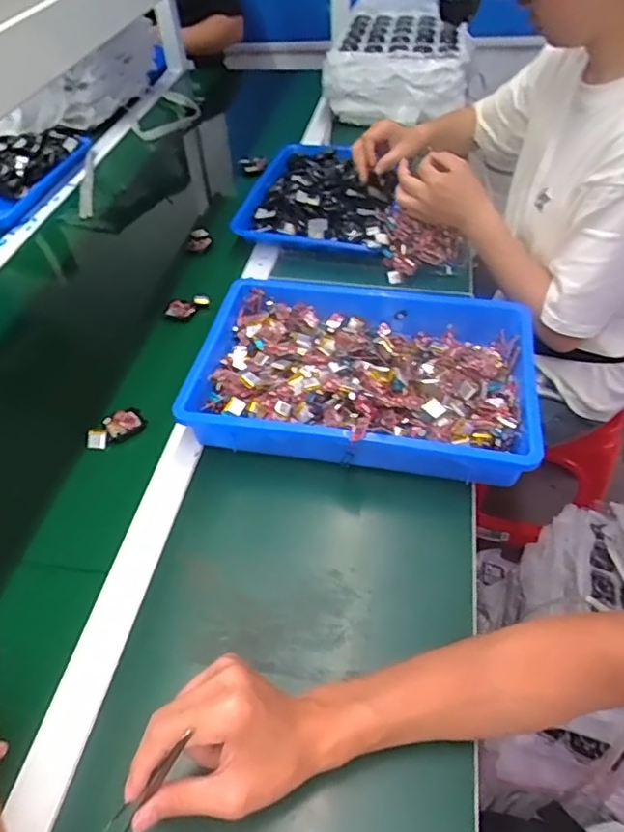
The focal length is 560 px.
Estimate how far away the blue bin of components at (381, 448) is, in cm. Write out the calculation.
Edge pixels: (181, 386), (543, 434)
True span ~ 42.6 cm
Span in pixels = sqrt((543 - 181)**2 + (434 - 386)**2) = 365 px
Distance = focal length * true span / span in pixels = 560 * 42.6 / 365 = 65.4 cm
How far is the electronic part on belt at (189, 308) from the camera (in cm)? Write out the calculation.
Edge pixels: (164, 313), (209, 305)
True span ~ 6.6 cm
Span in pixels = sqrt((209 - 164)**2 + (313 - 305)**2) = 46 px
Distance = focal length * true span / span in pixels = 560 * 6.6 / 46 = 80.3 cm
